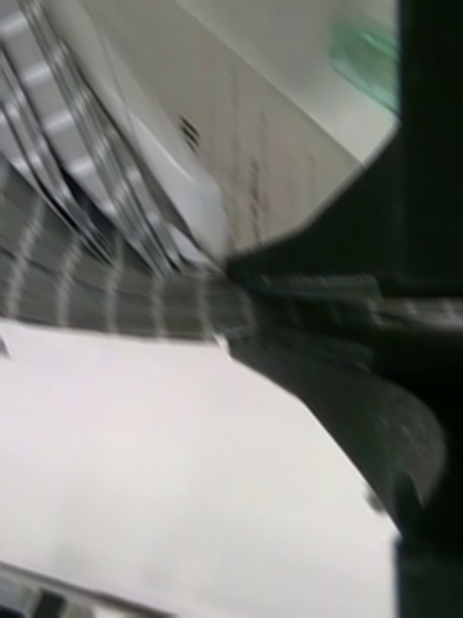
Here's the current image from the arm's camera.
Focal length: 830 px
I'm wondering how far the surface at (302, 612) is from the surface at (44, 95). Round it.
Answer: 25 inches
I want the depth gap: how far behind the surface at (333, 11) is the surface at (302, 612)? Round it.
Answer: 15 inches
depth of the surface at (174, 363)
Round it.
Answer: 20 inches
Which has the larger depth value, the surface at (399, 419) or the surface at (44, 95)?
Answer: The surface at (44, 95)
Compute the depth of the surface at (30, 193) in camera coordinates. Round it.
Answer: 5 inches
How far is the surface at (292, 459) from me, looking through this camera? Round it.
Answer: 21 inches
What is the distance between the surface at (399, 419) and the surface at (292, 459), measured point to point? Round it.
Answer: 19 inches
